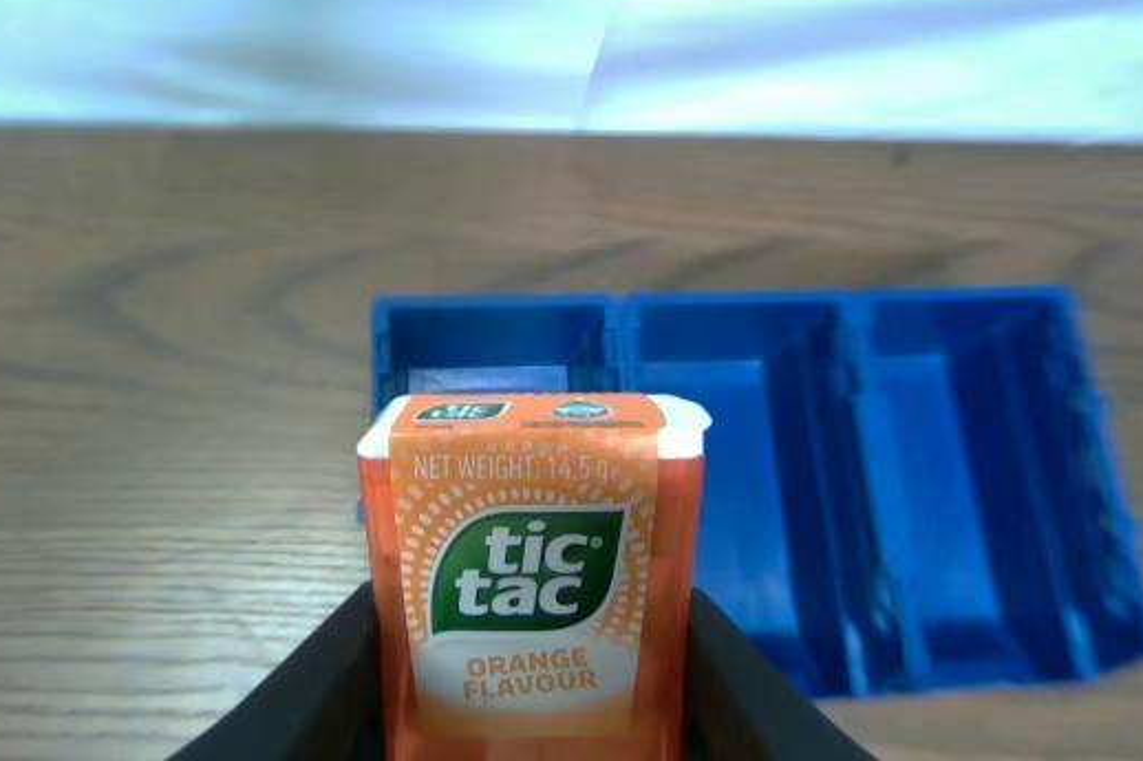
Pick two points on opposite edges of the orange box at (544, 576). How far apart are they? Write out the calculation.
Actual span ≈ 3.6 cm
Endpoints: (374, 576), (691, 576)
Span in the image = 691 - 374 = 317 px
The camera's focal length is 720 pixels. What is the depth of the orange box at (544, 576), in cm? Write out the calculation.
Distance from the camera = focal length × actual span / span in the image = 720 × 3.6 / 317 = 8.2 cm
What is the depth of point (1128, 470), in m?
0.381
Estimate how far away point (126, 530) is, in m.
0.331
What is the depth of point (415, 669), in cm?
8.2
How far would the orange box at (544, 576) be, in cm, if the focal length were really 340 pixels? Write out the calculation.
Distance from the camera = focal length × actual span / span in the image = 340 × 3.6 / 317 = 3.9 cm
